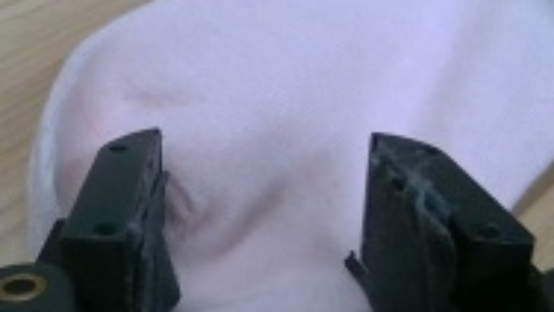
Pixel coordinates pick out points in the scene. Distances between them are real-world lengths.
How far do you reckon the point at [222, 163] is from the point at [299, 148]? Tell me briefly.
Straight-line distance, the point at [222, 163] to the point at [299, 148]: 15mm.

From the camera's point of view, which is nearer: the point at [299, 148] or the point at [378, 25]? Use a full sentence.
Of the point at [299, 148] and the point at [378, 25], the camera is closer to the point at [299, 148].

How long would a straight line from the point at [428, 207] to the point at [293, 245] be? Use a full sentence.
Measured in 3D, the distance from the point at [428, 207] to the point at [293, 245] is 28mm.

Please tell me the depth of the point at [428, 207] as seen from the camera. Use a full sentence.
The z-distance from the camera to the point at [428, 207] is 80mm.

